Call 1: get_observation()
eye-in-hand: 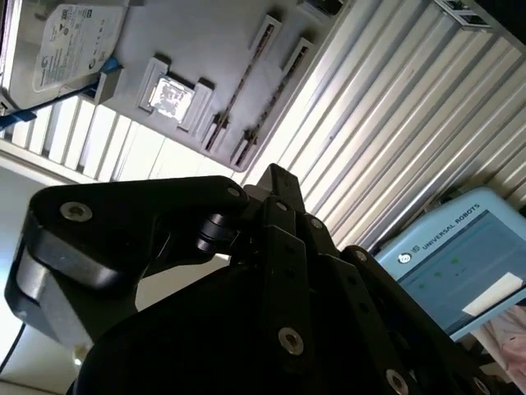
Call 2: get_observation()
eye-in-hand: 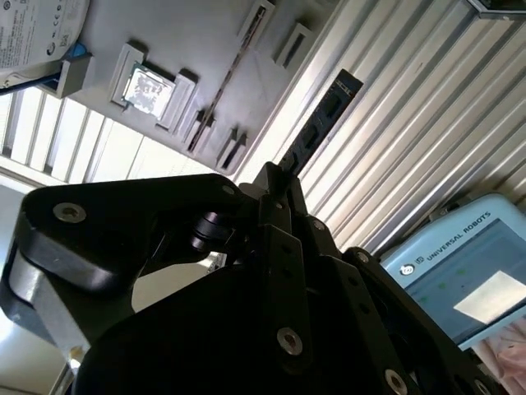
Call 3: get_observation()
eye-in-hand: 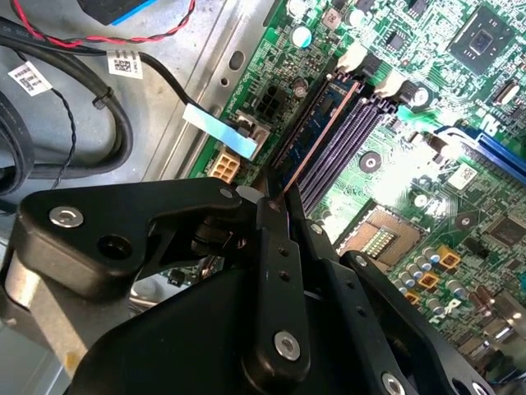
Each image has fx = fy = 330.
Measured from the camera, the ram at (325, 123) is 5 inches away.
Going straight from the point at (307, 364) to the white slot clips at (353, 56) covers 5 inches.
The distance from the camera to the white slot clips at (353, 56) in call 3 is 5 inches.
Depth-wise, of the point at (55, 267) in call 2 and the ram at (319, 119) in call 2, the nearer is the point at (55, 267) in call 2.
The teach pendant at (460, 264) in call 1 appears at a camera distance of 16 inches.
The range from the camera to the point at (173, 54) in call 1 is 12 inches.
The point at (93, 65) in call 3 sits 6 inches from the camera.
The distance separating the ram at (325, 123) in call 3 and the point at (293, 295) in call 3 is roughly 3 inches.
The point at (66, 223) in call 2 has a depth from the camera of 3 inches.
